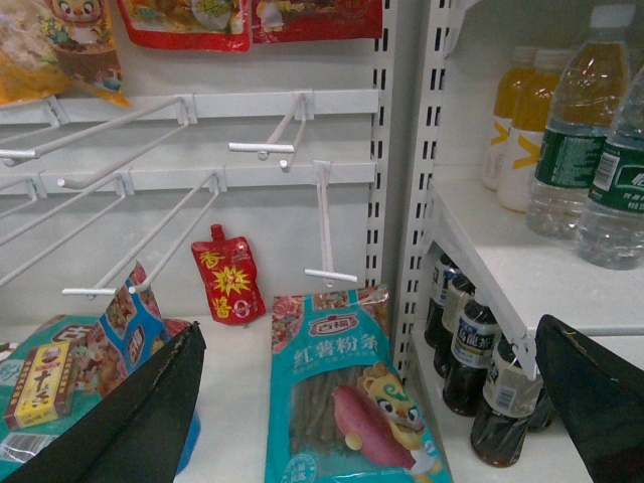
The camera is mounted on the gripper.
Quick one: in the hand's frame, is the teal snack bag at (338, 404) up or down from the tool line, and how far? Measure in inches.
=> It's 13 inches down in the gripper's frame.
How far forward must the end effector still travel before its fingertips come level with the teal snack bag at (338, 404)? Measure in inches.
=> 10 inches along the approach axis.
